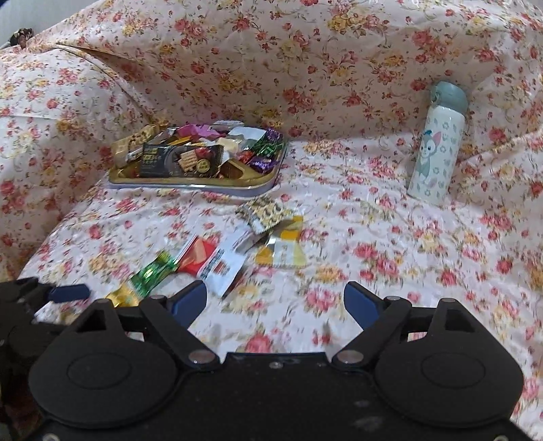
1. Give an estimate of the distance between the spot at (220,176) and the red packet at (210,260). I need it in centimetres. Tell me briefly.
Straight line: 14.9 centimeters.
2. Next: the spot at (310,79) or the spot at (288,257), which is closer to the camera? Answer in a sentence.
The spot at (288,257) is the nearer one.
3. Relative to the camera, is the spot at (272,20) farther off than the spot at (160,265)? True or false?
True
